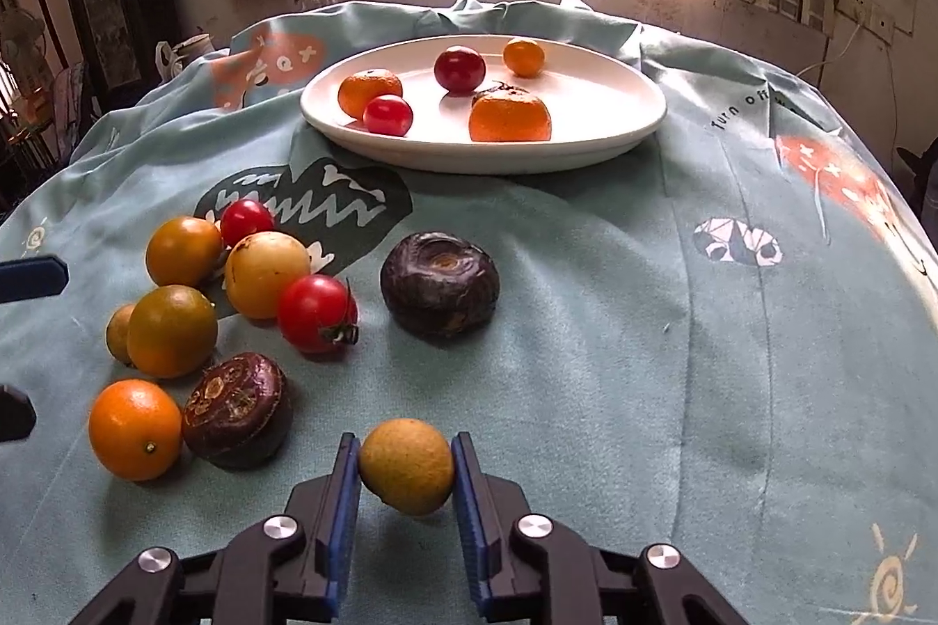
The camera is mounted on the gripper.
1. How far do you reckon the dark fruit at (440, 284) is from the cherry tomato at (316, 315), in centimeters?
4.5cm
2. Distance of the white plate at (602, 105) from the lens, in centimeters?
26.3cm
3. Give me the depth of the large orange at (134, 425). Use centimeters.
11.9cm
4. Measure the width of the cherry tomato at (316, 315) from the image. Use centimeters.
3.0cm
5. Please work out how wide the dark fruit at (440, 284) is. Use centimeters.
4.4cm
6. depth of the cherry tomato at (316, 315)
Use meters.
0.149m
